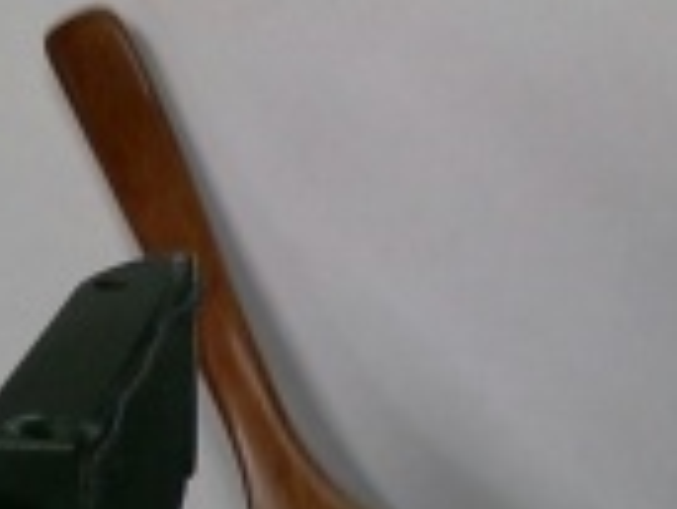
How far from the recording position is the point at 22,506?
68mm

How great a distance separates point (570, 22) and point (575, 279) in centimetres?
5.2

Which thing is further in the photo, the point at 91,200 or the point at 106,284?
the point at 91,200

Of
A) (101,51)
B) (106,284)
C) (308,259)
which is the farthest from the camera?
(101,51)

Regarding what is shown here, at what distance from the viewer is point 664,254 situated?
0.160m

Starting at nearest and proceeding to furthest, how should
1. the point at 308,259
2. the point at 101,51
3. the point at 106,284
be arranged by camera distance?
the point at 106,284 → the point at 308,259 → the point at 101,51

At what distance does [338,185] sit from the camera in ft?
0.586

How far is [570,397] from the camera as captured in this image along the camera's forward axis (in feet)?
0.497

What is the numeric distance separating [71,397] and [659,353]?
0.101 metres

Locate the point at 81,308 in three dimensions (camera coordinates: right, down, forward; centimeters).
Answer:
(-2.1, 0.4, 8.8)

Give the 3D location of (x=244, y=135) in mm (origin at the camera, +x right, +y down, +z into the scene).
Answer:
(-16, -21, 188)

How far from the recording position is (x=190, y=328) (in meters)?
0.092

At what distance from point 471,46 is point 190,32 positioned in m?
0.054

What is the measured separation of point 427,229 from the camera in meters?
0.171

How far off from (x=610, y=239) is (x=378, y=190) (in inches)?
1.51

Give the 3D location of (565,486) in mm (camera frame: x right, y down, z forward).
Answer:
(31, 31, 145)

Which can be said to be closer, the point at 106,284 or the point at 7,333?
the point at 106,284

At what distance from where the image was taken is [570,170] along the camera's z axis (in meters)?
0.171

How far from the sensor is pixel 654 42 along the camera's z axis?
18.0 centimetres

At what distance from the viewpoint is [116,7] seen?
0.213 meters

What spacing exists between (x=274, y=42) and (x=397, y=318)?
6.4 cm

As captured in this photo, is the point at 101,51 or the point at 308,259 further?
the point at 101,51
